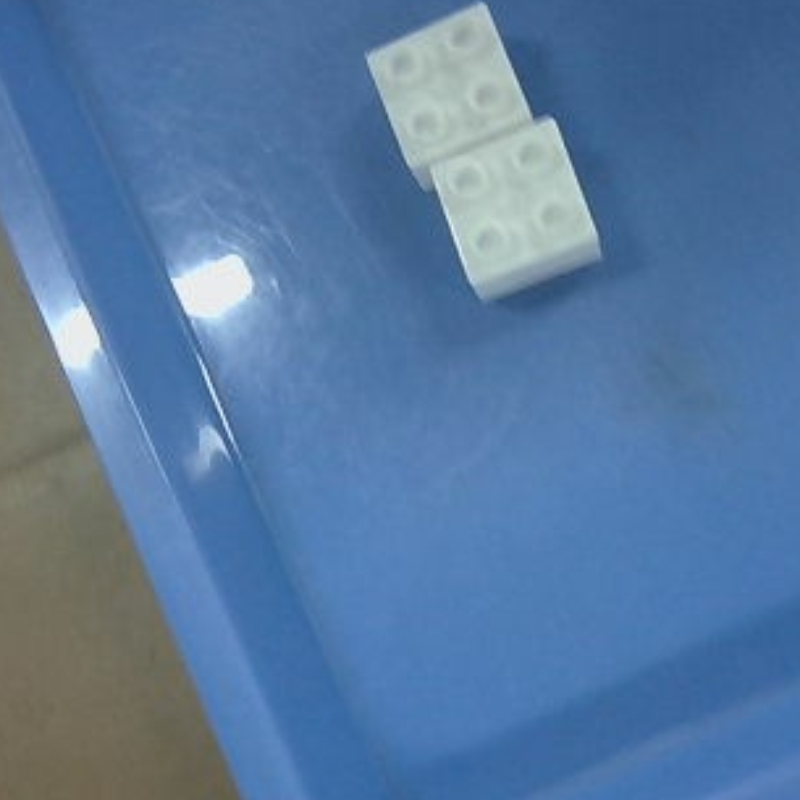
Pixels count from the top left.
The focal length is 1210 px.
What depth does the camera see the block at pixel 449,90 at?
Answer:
29.1 cm
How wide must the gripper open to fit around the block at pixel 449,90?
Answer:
3.1 cm
